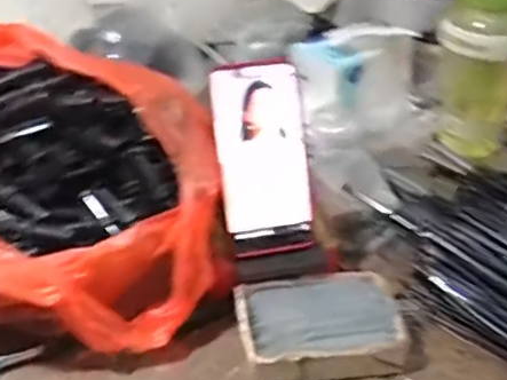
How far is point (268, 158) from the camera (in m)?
0.56
